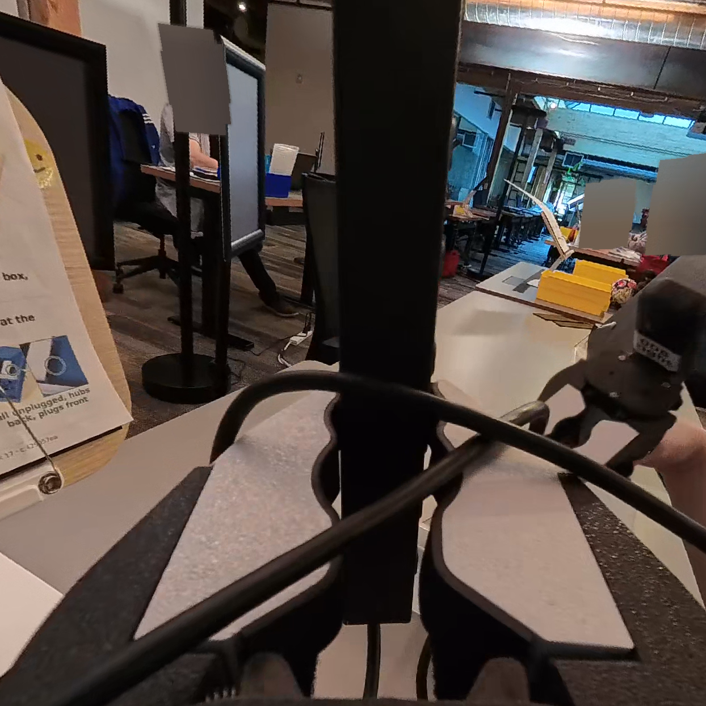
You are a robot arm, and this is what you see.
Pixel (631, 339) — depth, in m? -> roughly 0.379 meters
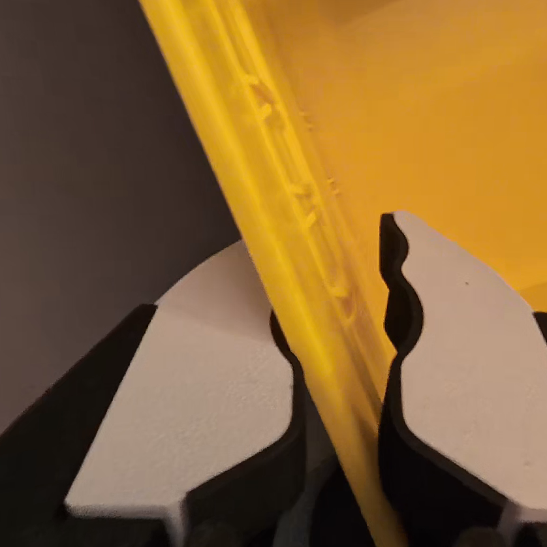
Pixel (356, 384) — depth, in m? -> roughly 0.102 meters
